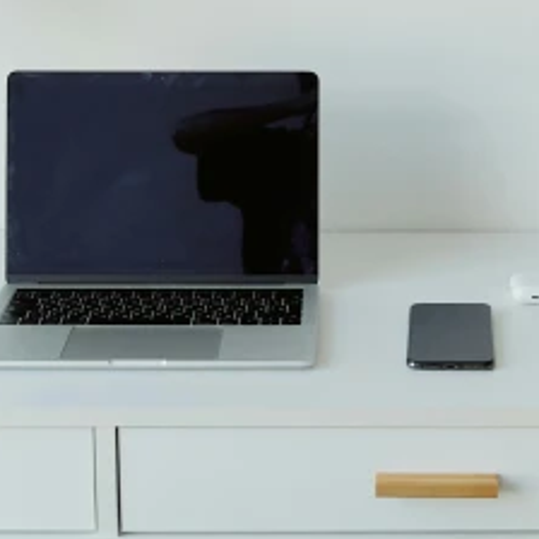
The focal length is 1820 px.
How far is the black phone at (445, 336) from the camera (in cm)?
173.2
